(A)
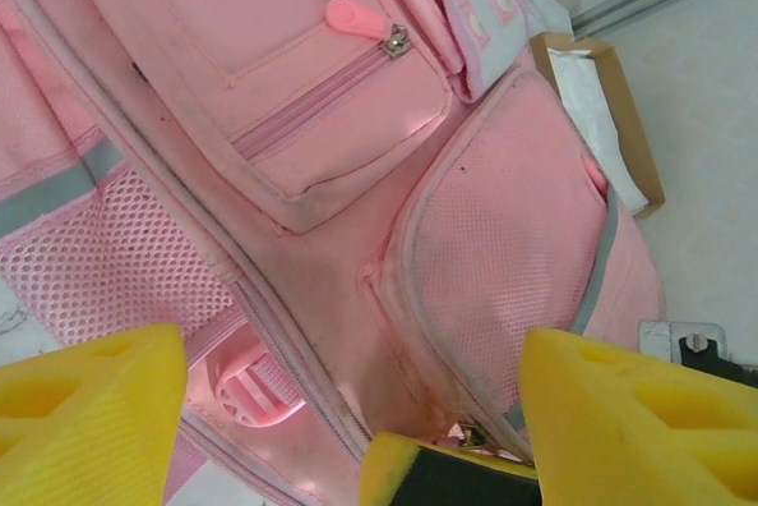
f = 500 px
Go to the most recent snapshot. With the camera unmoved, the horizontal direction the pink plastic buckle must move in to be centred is right.
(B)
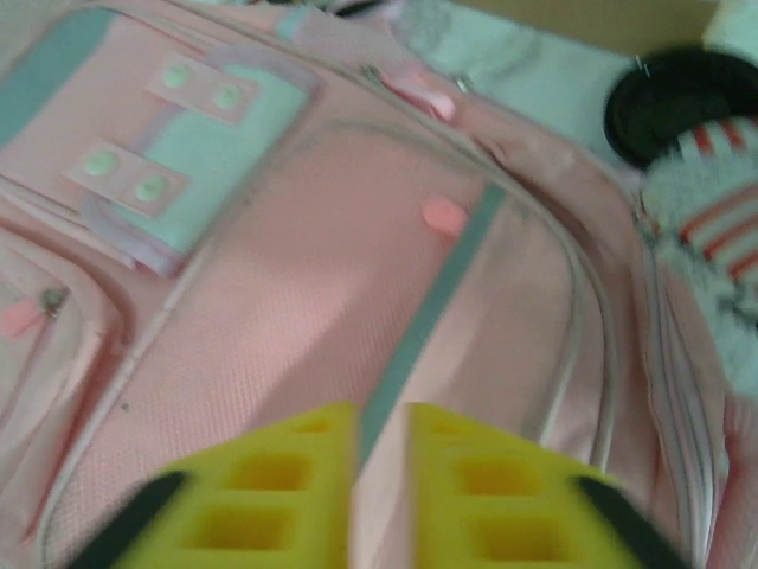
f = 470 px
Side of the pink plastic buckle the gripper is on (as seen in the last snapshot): right
